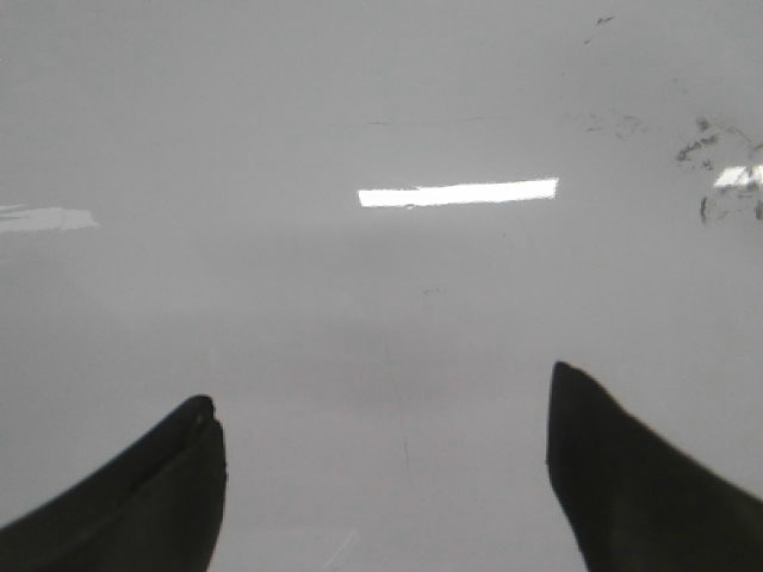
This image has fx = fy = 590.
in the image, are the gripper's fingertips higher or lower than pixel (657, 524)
The gripper's fingertips are higher in the image.
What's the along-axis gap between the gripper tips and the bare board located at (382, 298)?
Close to 8.8 in.
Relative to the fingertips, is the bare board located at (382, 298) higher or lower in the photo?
The bare board located at (382, 298) is higher in the photo.
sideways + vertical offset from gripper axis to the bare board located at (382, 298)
Move the gripper 0.1 in left and 2.6 in down.
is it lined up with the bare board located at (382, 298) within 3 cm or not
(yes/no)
no
